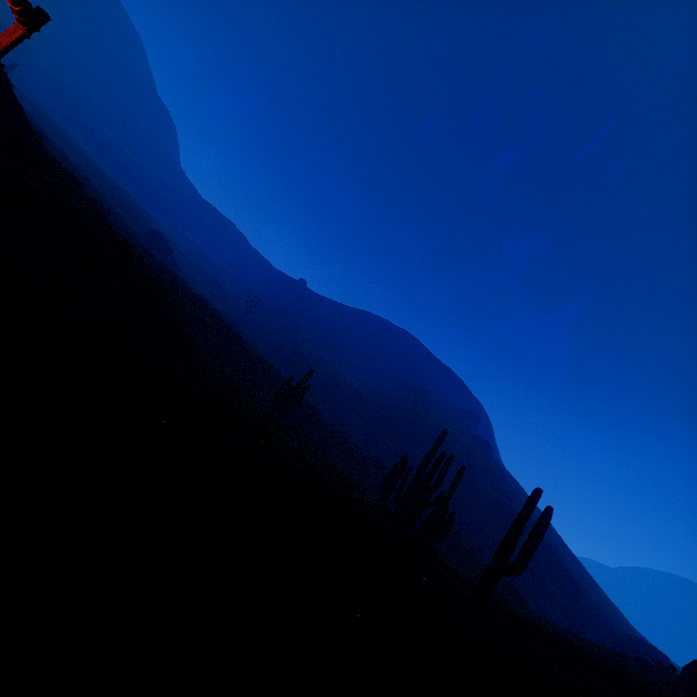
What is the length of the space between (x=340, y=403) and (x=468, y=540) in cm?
2546

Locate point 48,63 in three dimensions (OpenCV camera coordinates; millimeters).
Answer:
(-67153, -63741, 78000)

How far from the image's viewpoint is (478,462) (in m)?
56.5

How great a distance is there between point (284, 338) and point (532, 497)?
190 feet

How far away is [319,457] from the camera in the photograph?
2486cm

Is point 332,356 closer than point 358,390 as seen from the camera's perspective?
No

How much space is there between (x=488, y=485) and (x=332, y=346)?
4086cm

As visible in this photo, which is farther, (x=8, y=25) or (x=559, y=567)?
(x=8, y=25)

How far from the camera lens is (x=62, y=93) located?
78188mm

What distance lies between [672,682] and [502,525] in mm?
30507

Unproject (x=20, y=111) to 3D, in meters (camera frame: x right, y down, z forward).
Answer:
(-12.27, -8.85, 13.02)

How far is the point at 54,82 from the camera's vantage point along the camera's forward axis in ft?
253

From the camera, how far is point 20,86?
68062 mm

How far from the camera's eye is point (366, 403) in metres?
59.3

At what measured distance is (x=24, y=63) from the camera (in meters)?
70.2

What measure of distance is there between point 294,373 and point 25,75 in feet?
272

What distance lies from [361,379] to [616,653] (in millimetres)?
56031

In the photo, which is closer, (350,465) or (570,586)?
(350,465)

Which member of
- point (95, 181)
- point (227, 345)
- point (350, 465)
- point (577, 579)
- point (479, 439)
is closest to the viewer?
point (227, 345)

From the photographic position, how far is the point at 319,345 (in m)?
73.7

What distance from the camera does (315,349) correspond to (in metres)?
70.2

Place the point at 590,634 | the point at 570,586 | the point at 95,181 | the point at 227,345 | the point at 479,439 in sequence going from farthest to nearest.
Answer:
the point at 479,439
the point at 95,181
the point at 570,586
the point at 590,634
the point at 227,345

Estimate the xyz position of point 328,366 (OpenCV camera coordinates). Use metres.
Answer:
(-3.69, 3.29, 63.88)
